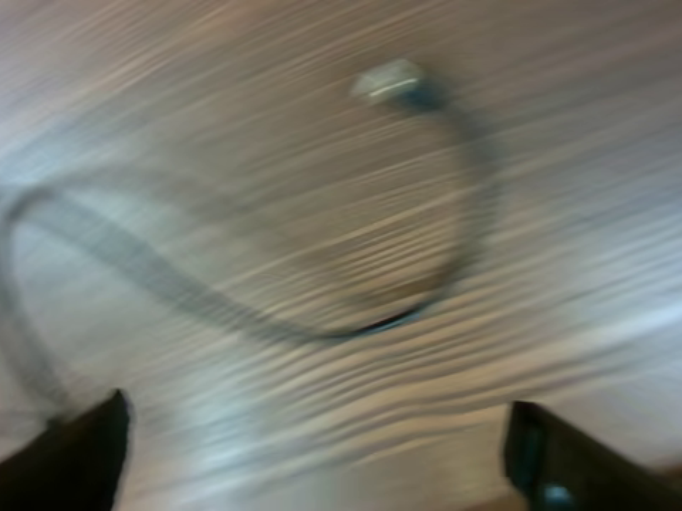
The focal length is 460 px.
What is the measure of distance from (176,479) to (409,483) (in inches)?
6.30

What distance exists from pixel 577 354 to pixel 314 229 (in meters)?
0.173

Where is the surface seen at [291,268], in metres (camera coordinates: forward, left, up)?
(0.267, 0.029, -0.008)

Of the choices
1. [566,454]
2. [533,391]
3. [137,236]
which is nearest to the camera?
[566,454]

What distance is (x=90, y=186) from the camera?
25.5cm

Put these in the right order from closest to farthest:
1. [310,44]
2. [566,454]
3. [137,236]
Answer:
[566,454]
[310,44]
[137,236]

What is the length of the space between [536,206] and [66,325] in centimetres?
28.9

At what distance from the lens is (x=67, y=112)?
244 mm

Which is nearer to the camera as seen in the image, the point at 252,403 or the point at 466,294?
the point at 466,294

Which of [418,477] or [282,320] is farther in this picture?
[418,477]

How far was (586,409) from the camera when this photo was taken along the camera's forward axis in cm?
28.9

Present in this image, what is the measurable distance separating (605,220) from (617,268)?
30 millimetres

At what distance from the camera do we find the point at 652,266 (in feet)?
0.859

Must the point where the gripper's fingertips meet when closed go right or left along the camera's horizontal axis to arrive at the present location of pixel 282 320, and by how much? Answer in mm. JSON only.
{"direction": "left", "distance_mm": 32}

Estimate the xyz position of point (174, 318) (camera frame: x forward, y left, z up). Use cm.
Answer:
(27.8, 10.2, -3.9)

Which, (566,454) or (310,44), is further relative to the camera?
(310,44)

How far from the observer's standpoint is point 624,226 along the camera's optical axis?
0.838ft

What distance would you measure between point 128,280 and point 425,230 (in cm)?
17.7

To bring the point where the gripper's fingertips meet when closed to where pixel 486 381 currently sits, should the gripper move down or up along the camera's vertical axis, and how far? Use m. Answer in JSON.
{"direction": "down", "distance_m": 0.042}

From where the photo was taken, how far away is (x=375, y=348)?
11.04 inches

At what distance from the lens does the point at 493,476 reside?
12.04 inches

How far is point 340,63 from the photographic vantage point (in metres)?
0.234

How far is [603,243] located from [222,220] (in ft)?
0.697

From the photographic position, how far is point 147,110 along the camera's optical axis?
24.3cm

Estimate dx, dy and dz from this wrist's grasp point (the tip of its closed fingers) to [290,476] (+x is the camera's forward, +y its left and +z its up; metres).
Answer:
(0.216, 0.031, -0.115)

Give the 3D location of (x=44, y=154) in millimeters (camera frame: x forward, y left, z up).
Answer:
(251, 167, 57)

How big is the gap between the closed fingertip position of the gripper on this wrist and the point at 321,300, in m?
0.178
